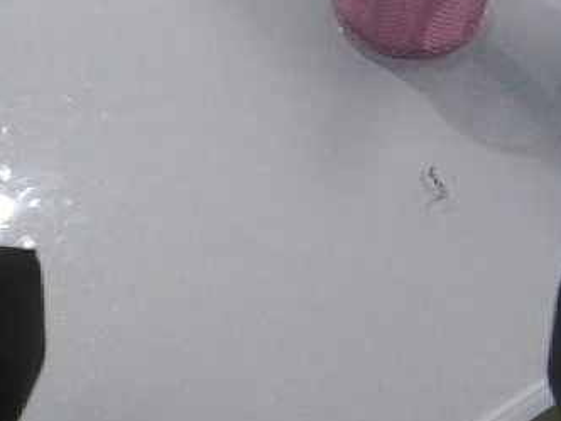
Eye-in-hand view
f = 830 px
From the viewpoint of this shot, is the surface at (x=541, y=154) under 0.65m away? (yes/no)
yes
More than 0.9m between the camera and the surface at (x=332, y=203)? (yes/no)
no
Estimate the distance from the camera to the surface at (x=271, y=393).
I'd say 0.339m.
